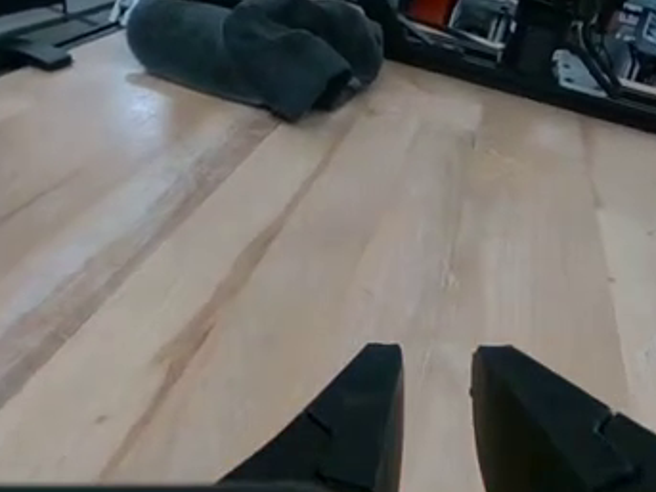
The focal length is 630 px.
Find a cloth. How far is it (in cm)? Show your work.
Location: (284, 54)
Endpoints: (131, 18), (375, 74)
Size in pixels = √((375 - 131)² + (74 - 18)²) = 250 px
Physical size ≈ 20.1 cm
Distance = focal length × physical size / size in pixels = 630 × 20.1 / 250 = 50.7 cm
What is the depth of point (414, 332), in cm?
29.4
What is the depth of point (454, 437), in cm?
24.7
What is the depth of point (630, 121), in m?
0.616
